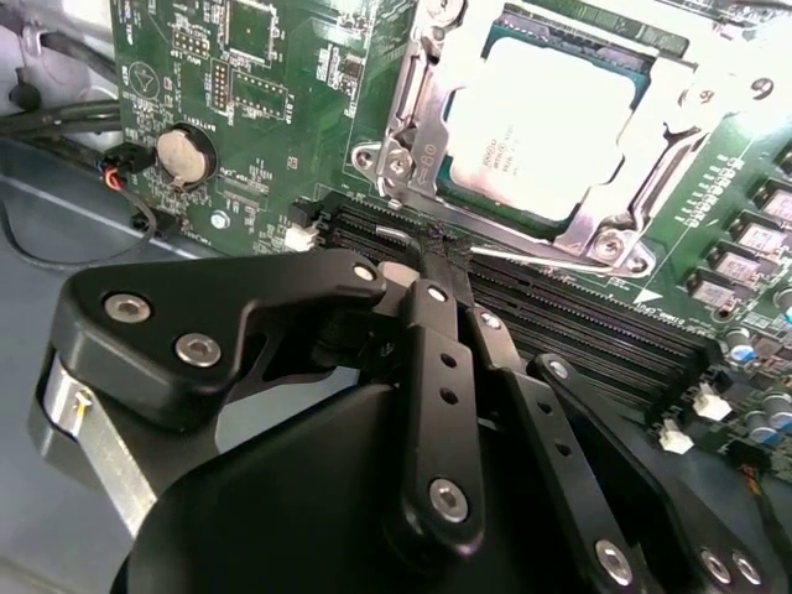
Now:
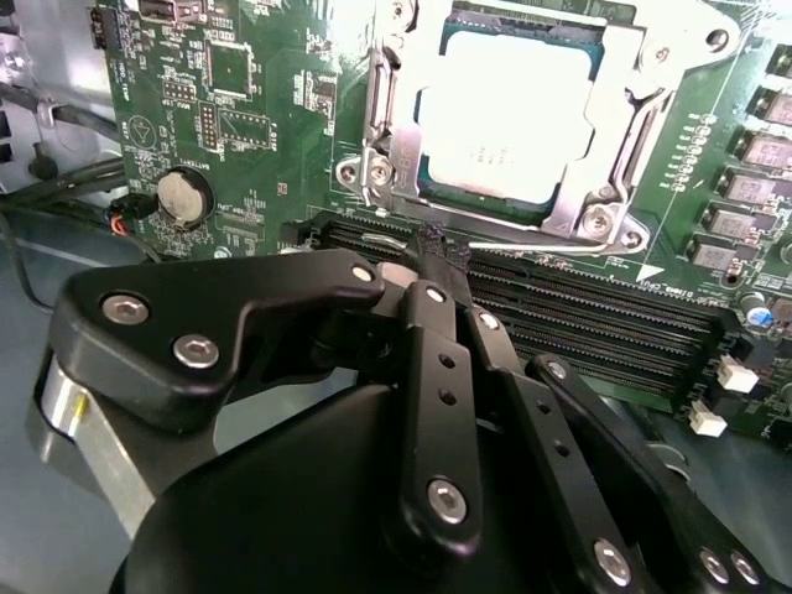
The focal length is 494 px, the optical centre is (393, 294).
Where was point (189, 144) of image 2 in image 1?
[196, 101]
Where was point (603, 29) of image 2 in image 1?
[653, 59]
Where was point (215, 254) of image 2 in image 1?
[213, 218]
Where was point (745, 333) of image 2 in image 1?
[725, 366]
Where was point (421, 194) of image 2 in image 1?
[438, 193]
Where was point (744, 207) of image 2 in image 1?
[750, 251]
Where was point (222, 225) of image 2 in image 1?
[222, 190]
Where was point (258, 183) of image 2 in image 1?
[266, 153]
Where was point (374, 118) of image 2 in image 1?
[401, 109]
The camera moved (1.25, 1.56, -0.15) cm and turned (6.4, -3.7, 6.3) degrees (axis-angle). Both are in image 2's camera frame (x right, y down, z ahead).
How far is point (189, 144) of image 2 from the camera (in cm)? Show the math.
In image 1: (196, 101)
Lens distortion: small
Corrected for the turn = (196, 101) rotated by (-6.4, 3.7, -6.3) degrees = (222, 185)
Disparity in y = 185 - 144 = 41 px
Pixels from centre = 185 - 294 = -109 px
Depth = (focal length * move down - pixels from centre * move ahead) / disparity = (494 * 1.56 - (-109) * (-0.15)) / 41 = (770.64 - 16.35) / 41 = 754.29 / 41 = 18.4 cm
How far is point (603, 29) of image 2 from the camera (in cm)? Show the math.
In image 1: (653, 59)
Lens distortion: small
Corrected for the turn = (653, 59) rotated by (-6.4, 3.7, -6.3) degrees = (657, 89)
Disparity in y = 89 - 29 = 60 px
Pixels from centre = 89 - 294 = -205 px
Depth = (focal length * move down - pixels from centre * move ahead) / disparity = (494 * 1.56 - (-205) * (-0.15)) / 60 = (770.64 - 30.75) / 60 = 739.89 / 60 = 12.3 cm
